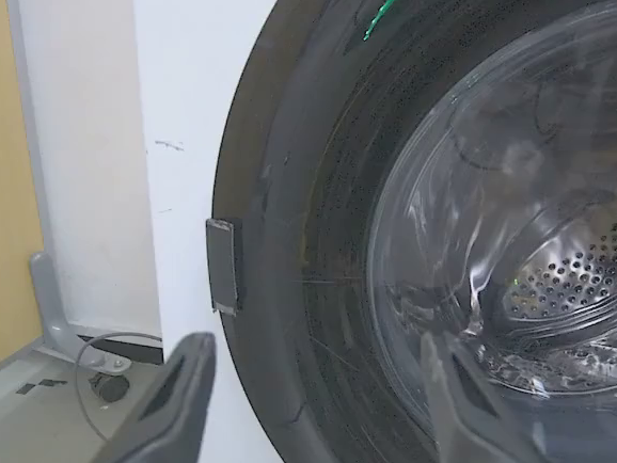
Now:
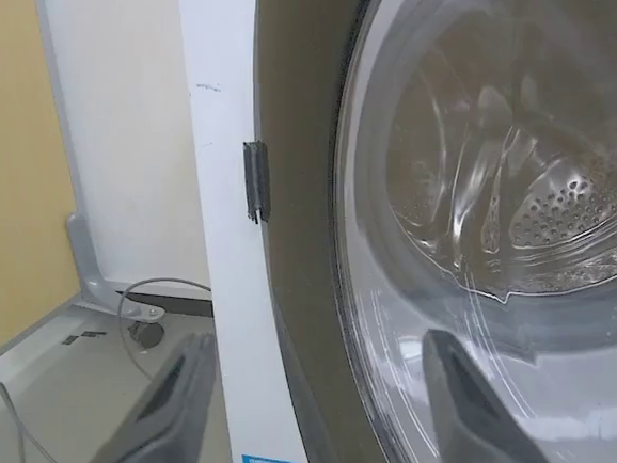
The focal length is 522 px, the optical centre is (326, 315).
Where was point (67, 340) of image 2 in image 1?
[23, 389]
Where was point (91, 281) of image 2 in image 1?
[54, 325]
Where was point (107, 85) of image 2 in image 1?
[83, 120]
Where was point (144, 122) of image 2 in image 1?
[121, 160]
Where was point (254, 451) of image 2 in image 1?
out of view
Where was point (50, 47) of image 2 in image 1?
[24, 77]
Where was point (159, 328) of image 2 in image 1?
[124, 381]
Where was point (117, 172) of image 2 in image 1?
[89, 211]
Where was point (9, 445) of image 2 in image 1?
out of view
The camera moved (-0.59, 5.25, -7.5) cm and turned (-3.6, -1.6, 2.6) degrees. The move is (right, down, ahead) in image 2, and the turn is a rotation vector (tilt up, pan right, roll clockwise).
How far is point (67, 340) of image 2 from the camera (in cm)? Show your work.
In image 1: (23, 389)
Lens distortion: small
With the camera's turn undone = (23, 389) rotated by (3.6, 1.6, -2.6) degrees = (47, 368)
Disparity in y = 368 − 340 = 28 px
Pixels from centre = 368 − 315 = 53 px
Depth = (focal length × move down − pixels from centre × move ahead) ÷ disparity = (522 × 5.25 − 53 × (-7.5)) ÷ 28 = (2740.5 − (-397.5)) ÷ 28 = 3138 ÷ 28 = 112.1 cm
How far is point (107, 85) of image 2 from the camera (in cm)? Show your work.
In image 1: (83, 120)
Lens distortion: small
With the camera's turn undone = (83, 120) rotated by (3.6, 1.6, -2.6) degrees = (85, 96)
Disparity in x = 85 − 107 = -22 px
Pixels from centre = 85 − 326 = -241 px
Depth = (focal length × move right − pixels from centre × move ahead) ÷ disparity = (522 × (-0.59) − (-241) × (-7.5)) ÷ (-22) = (-307.98 − 1807.5) ÷ (-22) = -2115.48 ÷ (-22) = 96.2 cm
